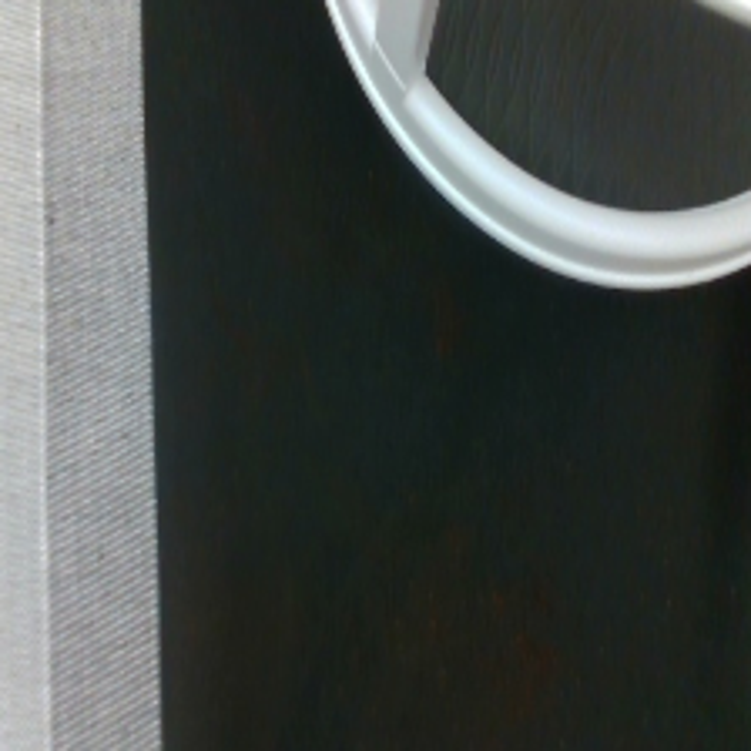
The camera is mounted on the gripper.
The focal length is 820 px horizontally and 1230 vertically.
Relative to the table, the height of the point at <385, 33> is 4 centimetres.
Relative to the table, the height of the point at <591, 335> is 0 centimetres.
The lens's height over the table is 34 centimetres.
